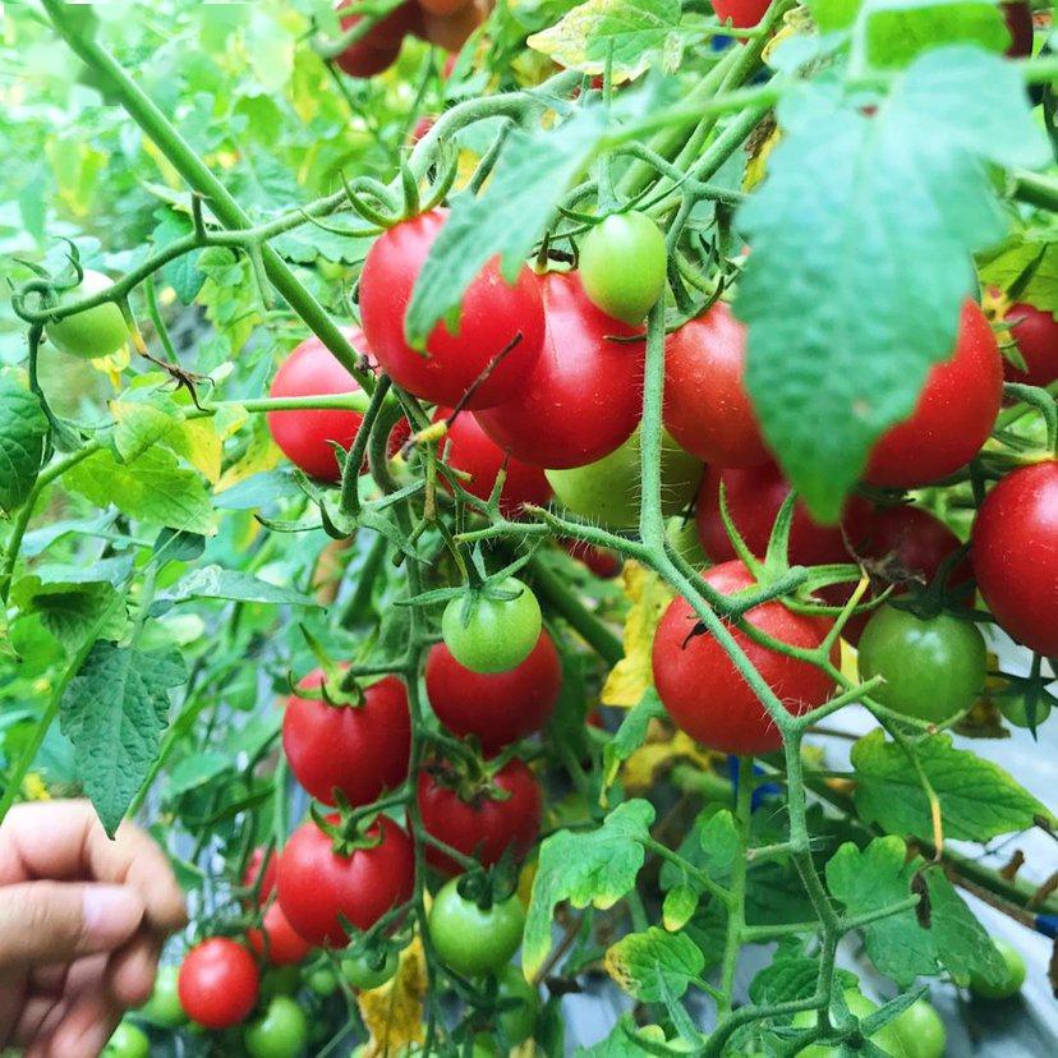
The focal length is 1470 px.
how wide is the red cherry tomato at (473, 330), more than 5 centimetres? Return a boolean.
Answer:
False
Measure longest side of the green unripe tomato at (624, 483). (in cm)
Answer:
Approx. 3.2 centimetres.
